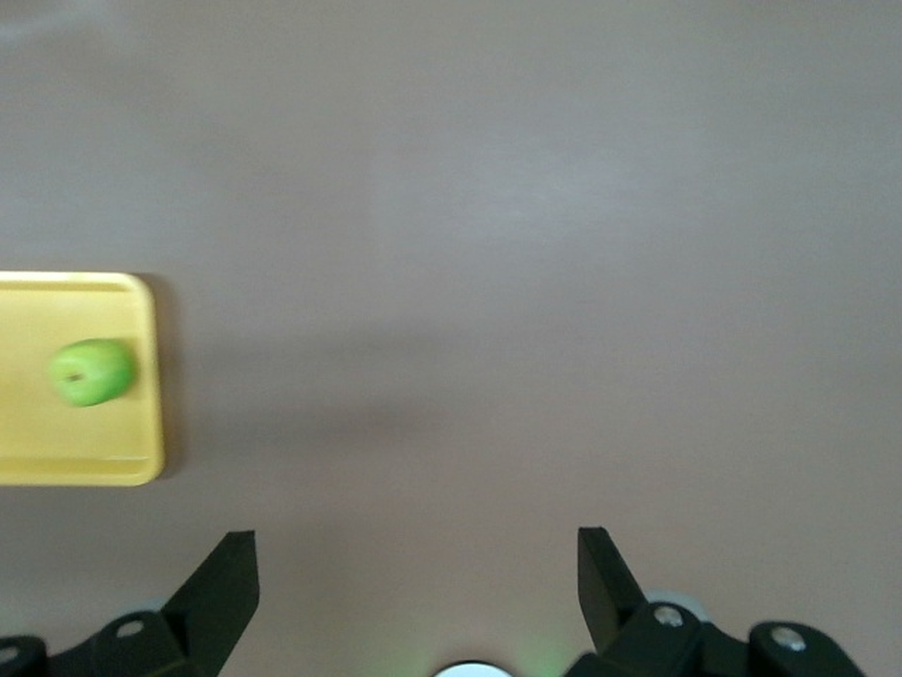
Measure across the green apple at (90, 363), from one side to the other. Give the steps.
True size ≈ 7.1 cm
Edges: (83, 341), (102, 400)
Apparent size = √((102 − 83)² + (400 − 341)²) = 62 px
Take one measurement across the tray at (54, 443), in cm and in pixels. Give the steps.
True size ≈ 26.5 cm
Edges: (81, 272), (81, 484)
Apparent size = 484 − 272 = 212 px
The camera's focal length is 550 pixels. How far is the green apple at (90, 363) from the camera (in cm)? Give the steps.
Depth = focal length × true size / apparent size = 550 × 7.1 / 62 = 63.0 cm
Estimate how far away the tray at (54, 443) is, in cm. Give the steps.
Depth = focal length × true size / apparent size = 550 × 26.5 / 212 = 68.8 cm
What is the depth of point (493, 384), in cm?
68.3
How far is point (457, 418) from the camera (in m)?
0.691
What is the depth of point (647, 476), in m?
0.701
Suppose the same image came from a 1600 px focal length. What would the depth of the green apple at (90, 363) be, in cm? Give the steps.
Depth = focal length × true size / apparent size = 1600 × 7.1 / 62 = 183.2 cm
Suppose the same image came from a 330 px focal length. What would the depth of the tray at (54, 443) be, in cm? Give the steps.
Depth = focal length × true size / apparent size = 330 × 26.5 / 212 = 41.2 cm
